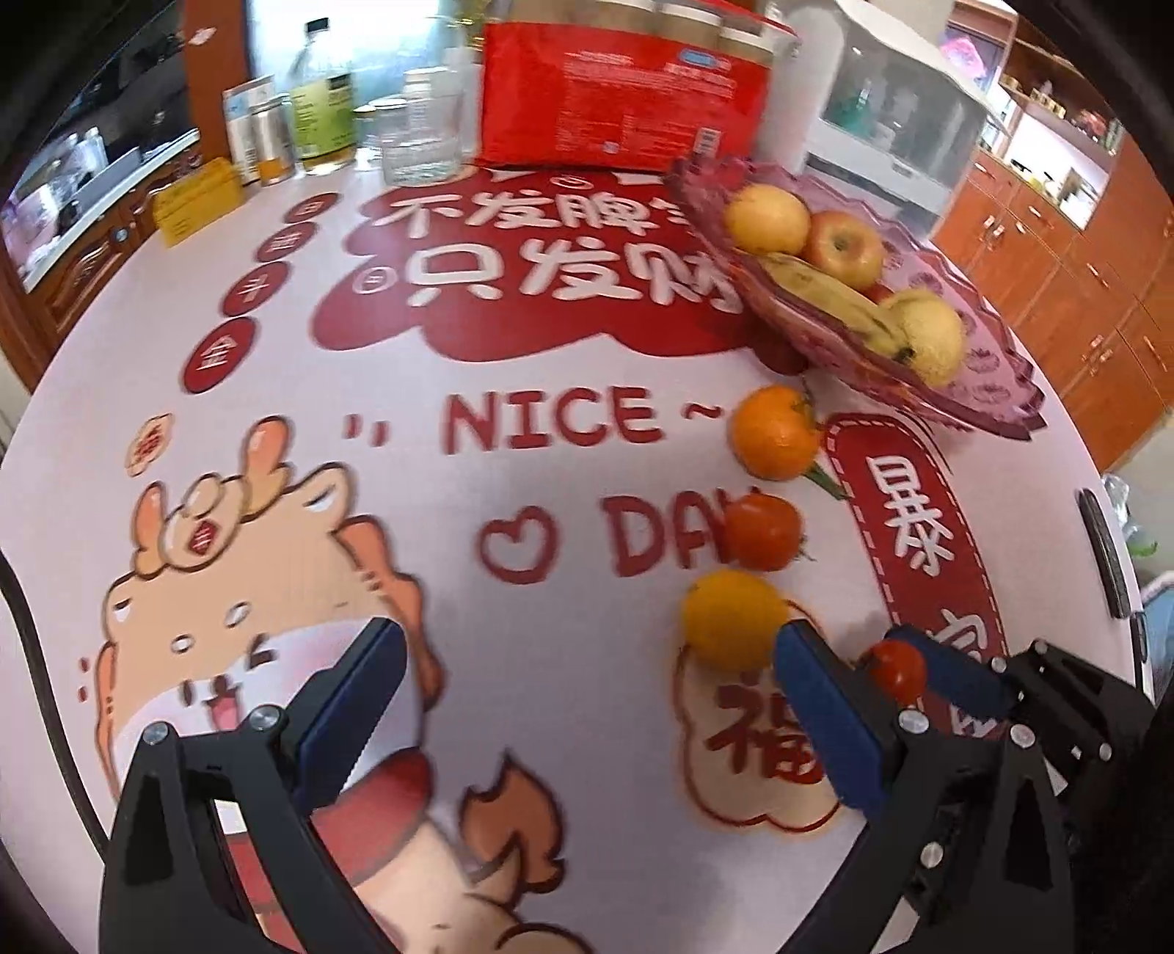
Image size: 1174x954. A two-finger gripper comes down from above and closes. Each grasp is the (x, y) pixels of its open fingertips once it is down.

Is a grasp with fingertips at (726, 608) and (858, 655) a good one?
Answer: No

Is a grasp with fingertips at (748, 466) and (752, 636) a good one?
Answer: No

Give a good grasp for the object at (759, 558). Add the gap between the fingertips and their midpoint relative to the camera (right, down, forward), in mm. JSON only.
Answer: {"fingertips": [[679, 514], [817, 561]], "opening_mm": 61, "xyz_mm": [64, 16, 164]}

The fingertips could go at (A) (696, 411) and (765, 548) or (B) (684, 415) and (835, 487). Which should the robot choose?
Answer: B

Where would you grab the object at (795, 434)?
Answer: [[737, 398], [795, 506]]

